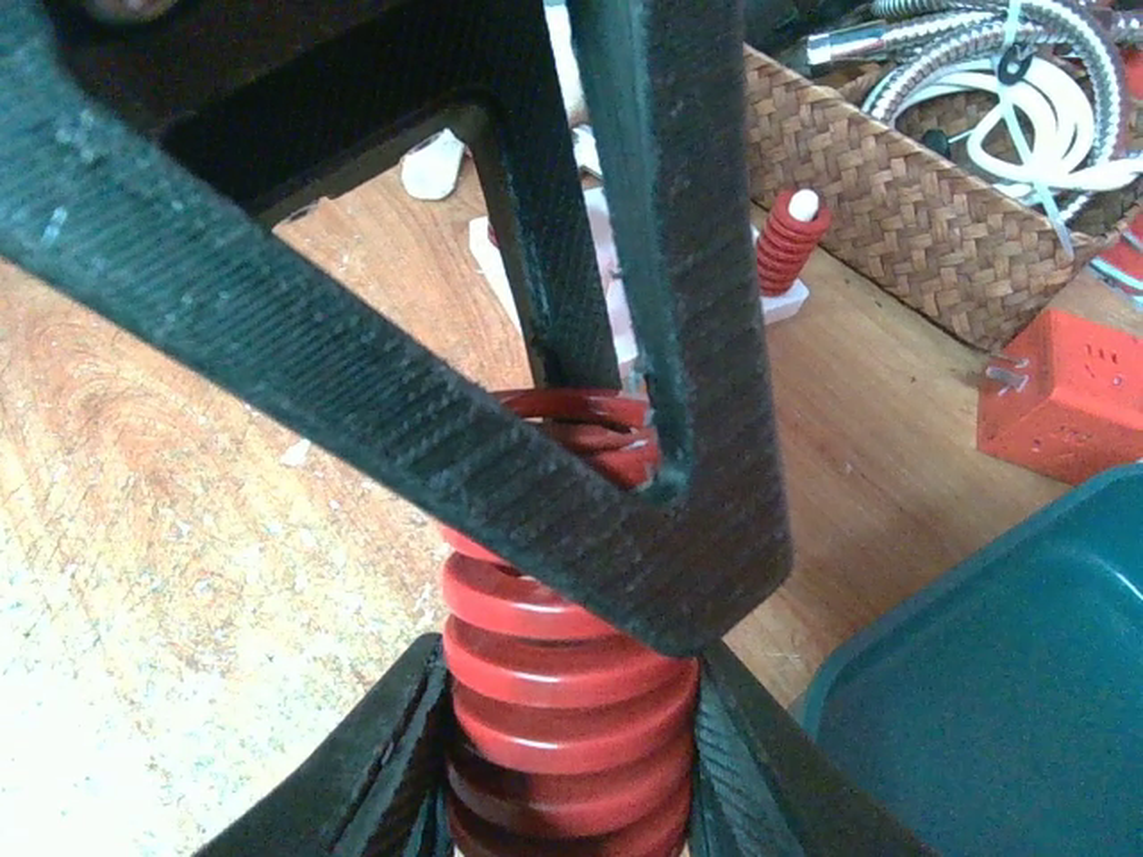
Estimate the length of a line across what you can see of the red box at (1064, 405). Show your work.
Real span: about 7.9 cm
Opposite edges: (1043, 474), (1091, 322)
Apparent span = sqrt((1091 - 1043)^2 + (474 - 322)^2) = 159 px
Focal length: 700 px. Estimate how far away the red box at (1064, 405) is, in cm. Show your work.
Distance from the camera = focal length * real span / apparent span = 700 * 7.9 / 159 = 34.8 cm
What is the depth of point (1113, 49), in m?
0.336
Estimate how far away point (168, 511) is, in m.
0.296
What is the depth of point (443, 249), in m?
0.396
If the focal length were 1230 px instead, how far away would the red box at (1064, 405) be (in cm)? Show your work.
Distance from the camera = focal length * real span / apparent span = 1230 * 7.9 / 159 = 61.1 cm
